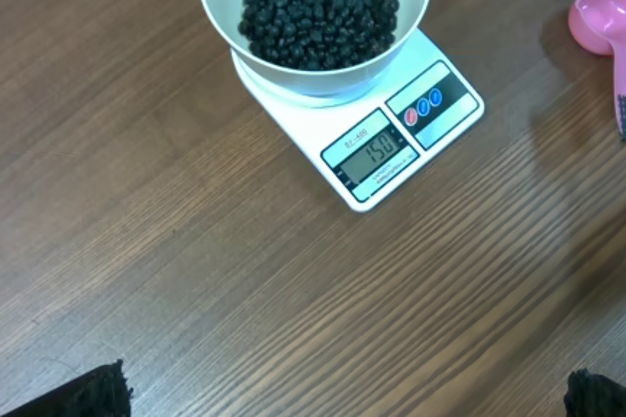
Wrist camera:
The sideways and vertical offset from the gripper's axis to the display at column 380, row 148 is 2 centimeters to the right and 4 centimeters down.
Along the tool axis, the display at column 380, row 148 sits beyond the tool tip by 31 centimeters.
